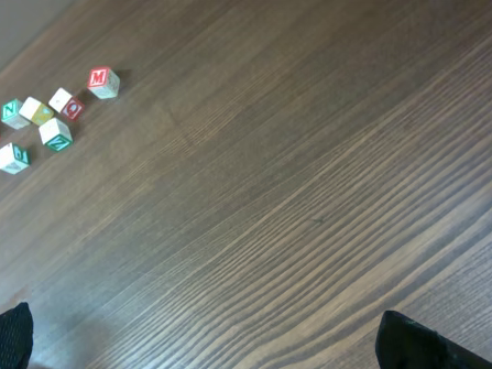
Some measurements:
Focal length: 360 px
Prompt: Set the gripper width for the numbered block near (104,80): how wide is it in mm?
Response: Approximately 41 mm.

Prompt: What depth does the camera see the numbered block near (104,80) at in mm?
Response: Approximately 484 mm.

